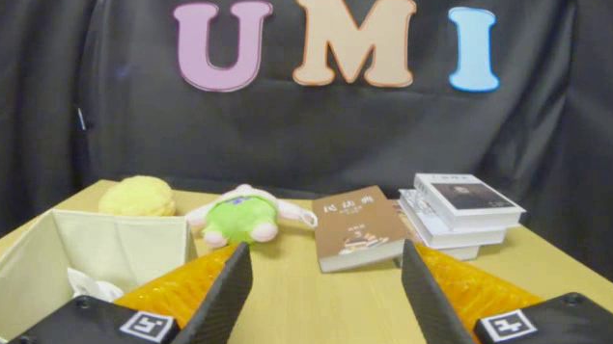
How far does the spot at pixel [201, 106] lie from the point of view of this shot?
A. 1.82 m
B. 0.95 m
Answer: B. 0.95 m
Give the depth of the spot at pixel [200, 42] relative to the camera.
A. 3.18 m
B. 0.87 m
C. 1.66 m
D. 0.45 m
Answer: B. 0.87 m
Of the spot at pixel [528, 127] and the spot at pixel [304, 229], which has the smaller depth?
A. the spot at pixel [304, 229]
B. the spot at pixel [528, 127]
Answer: A. the spot at pixel [304, 229]
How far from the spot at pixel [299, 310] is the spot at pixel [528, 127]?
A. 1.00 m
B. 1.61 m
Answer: A. 1.00 m
